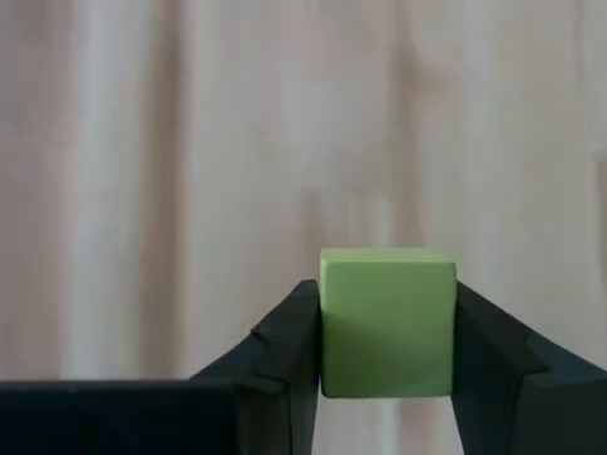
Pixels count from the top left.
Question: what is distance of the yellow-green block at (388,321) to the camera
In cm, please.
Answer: 8.4

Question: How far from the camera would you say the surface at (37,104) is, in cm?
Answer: 17.6

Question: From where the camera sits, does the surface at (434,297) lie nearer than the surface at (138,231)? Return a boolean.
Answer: True

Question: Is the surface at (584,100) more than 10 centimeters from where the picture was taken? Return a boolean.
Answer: True

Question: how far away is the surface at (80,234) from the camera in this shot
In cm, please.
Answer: 17.2

